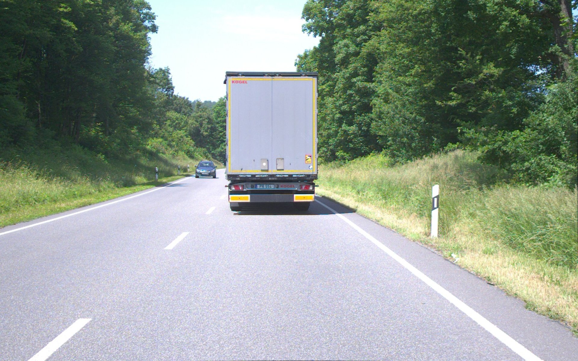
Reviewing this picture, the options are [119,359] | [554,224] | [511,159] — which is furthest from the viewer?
[511,159]

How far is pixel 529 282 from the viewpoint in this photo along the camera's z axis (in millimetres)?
12276

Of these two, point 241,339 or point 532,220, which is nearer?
point 241,339

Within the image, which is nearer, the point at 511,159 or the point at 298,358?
the point at 298,358

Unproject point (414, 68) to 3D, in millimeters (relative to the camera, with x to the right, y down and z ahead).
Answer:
(6602, -5582, 53543)

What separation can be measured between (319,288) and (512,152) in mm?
19270

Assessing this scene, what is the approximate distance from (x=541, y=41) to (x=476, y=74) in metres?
18.1

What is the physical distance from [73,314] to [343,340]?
3.06m

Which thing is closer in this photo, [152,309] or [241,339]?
[241,339]

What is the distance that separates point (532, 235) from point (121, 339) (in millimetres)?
10408

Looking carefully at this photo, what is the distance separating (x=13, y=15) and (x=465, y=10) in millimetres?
35645

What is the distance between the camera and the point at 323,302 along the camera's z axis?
11066 millimetres

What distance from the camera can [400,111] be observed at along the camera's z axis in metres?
52.3

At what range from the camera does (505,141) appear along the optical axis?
28.9 meters

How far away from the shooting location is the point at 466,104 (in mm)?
51702

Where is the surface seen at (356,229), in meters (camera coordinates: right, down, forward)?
(1.54, 1.16, 22.89)

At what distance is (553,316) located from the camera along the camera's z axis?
9974 millimetres

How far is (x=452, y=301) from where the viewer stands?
1118 cm

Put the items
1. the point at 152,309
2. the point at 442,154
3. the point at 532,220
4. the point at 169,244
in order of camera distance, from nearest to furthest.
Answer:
the point at 152,309 < the point at 532,220 < the point at 169,244 < the point at 442,154

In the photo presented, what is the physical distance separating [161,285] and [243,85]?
15577mm

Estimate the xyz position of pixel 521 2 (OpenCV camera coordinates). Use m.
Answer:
(6.30, -4.66, 27.70)

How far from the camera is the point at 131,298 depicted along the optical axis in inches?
448

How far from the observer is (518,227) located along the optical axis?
18341 mm
